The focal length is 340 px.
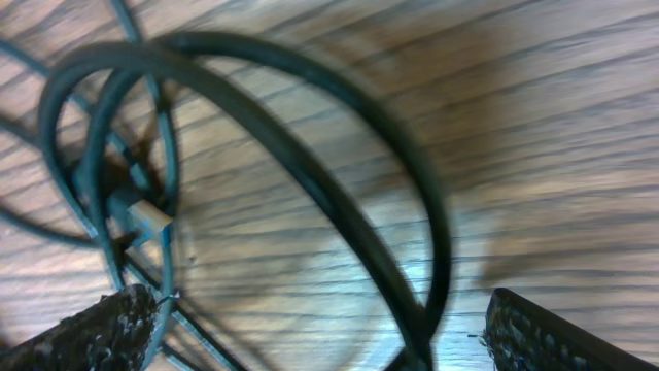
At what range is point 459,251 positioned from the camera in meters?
0.102

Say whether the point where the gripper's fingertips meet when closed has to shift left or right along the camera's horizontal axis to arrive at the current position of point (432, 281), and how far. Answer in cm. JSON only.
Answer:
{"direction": "right", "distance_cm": 3.4}

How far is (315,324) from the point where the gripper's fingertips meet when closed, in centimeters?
3.5

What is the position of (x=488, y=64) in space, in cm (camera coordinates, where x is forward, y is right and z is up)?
(8.1, 3.9, 2.9)

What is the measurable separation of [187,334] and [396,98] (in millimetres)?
127

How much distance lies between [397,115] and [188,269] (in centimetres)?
9.5

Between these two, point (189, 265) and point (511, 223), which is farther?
point (189, 265)

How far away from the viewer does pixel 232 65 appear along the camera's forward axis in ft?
0.304

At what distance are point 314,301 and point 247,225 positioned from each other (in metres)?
0.037

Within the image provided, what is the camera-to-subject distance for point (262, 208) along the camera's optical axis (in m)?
0.109

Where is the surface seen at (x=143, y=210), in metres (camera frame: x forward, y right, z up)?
(0.104, -0.057, -0.008)

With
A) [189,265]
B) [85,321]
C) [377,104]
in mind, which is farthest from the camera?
[189,265]

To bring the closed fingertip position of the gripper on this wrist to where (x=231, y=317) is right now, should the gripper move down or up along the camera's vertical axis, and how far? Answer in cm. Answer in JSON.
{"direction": "down", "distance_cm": 1.8}

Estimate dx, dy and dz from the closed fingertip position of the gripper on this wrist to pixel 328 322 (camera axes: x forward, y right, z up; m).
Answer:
(0.028, 0.001, -0.016)

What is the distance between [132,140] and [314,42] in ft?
0.223

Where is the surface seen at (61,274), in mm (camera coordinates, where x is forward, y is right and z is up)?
(141, -113, -39)

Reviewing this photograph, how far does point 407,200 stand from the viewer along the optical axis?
0.323 ft

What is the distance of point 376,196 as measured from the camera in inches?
3.93

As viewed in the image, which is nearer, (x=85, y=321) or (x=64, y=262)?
(x=85, y=321)

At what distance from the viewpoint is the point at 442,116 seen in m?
0.087

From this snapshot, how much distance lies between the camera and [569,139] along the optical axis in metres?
0.084

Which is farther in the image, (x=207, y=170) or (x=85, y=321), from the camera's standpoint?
(x=207, y=170)

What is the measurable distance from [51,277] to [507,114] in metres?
0.185

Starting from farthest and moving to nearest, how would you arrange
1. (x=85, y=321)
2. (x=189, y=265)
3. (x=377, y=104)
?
(x=189, y=265), (x=377, y=104), (x=85, y=321)

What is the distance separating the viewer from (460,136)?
89mm

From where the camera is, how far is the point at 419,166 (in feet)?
0.306

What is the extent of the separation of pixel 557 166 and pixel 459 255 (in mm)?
36
